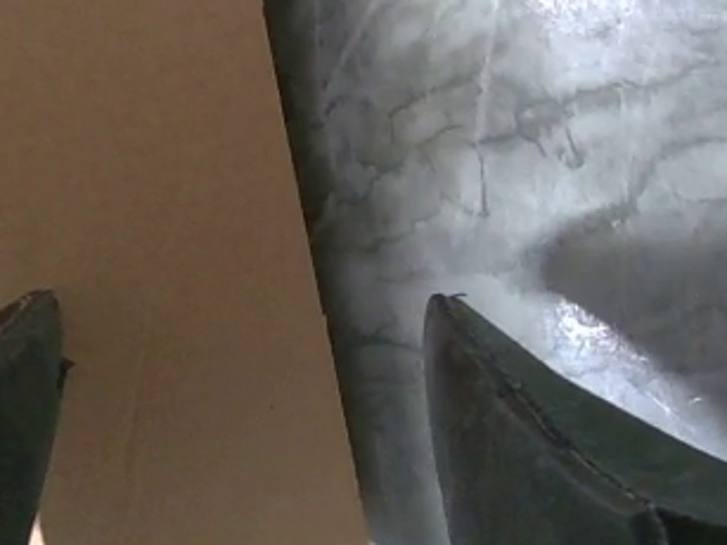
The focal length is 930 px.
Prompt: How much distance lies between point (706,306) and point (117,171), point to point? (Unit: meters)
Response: 0.091 meters

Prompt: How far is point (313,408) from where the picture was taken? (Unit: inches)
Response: 6.9 inches

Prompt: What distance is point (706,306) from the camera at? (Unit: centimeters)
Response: 13.8 centimeters

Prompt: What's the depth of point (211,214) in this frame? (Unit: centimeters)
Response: 15.7 centimeters

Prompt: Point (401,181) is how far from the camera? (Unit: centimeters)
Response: 17.4 centimeters

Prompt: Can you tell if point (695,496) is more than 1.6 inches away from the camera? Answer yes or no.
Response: yes

